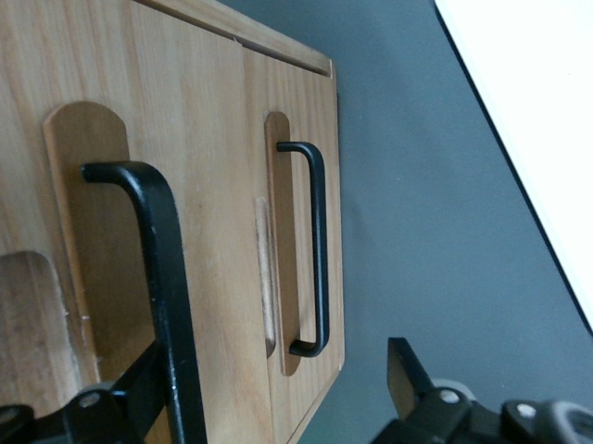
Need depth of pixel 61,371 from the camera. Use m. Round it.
0.13 meters

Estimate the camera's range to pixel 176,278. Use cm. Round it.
13 centimeters

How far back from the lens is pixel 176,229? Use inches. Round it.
5 inches

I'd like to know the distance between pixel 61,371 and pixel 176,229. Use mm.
67 millimeters

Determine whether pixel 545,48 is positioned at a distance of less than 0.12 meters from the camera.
no

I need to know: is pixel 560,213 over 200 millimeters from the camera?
yes

